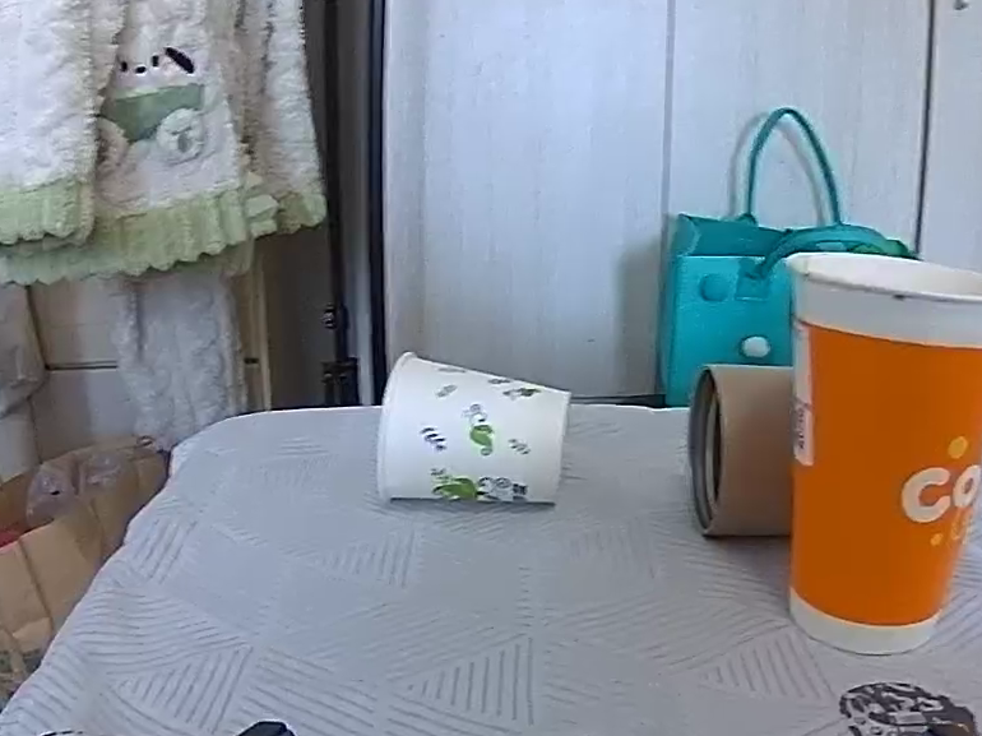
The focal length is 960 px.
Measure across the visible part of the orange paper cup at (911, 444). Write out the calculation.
Real size ≈ 14.5 cm
Opposite edges: (911, 260), (911, 647)
Size in the image = 647 − 260 = 387 px
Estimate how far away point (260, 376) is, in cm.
124.3
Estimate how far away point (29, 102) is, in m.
0.568
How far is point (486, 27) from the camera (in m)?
1.006
